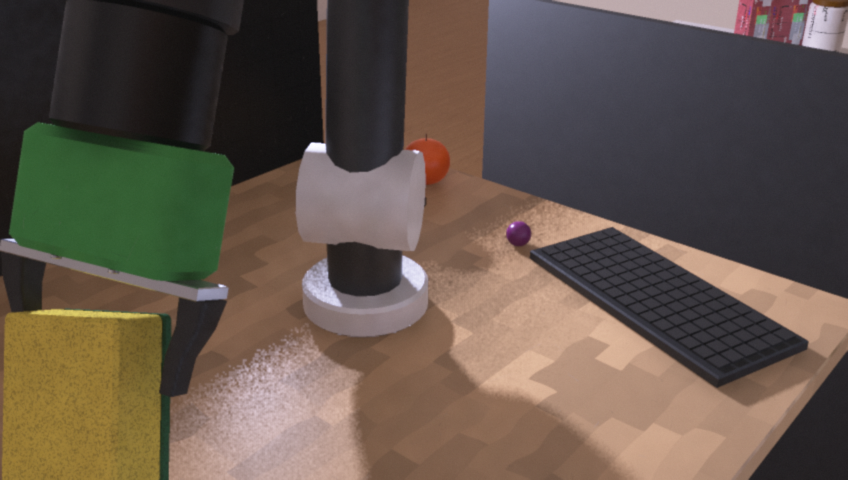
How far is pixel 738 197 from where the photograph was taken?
4.817 ft

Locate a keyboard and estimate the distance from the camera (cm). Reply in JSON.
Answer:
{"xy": [670, 306], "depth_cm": 98.3}

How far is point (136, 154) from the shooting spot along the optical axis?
39.2 centimetres

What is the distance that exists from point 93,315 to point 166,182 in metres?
0.08

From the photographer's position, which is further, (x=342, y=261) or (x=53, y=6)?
(x=53, y=6)

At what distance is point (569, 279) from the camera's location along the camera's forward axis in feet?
3.44

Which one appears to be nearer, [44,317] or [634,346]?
[44,317]

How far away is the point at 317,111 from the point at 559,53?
1.428 ft

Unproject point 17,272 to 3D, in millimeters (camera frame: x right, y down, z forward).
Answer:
(-195, 16, 438)

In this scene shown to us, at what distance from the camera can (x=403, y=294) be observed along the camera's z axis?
96.7 centimetres

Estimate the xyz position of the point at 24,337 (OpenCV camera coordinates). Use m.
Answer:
(-0.184, 0.045, 0.421)

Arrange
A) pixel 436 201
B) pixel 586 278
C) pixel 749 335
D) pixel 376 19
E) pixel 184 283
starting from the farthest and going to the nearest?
pixel 436 201 > pixel 586 278 > pixel 749 335 > pixel 376 19 > pixel 184 283

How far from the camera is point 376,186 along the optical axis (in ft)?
2.95

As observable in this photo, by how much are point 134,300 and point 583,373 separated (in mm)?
499

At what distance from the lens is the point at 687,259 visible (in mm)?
1113

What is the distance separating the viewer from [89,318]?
40.7cm

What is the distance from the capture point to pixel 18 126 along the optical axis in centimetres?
112.2

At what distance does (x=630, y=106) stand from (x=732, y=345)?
704mm
